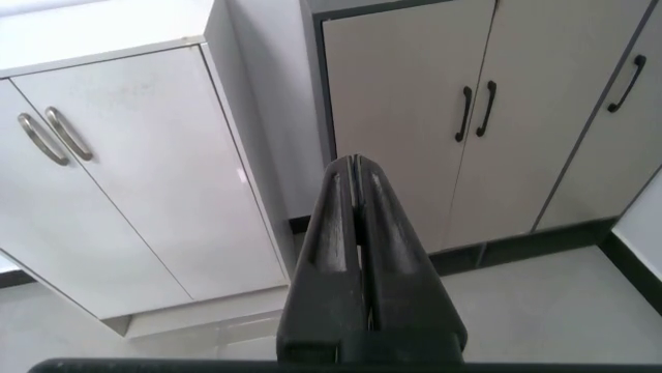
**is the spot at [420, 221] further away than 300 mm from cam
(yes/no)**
yes

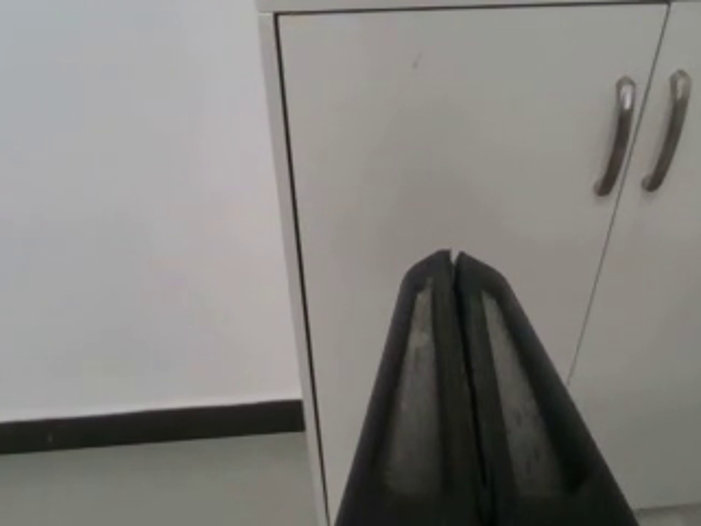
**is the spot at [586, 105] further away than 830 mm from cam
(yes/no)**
no

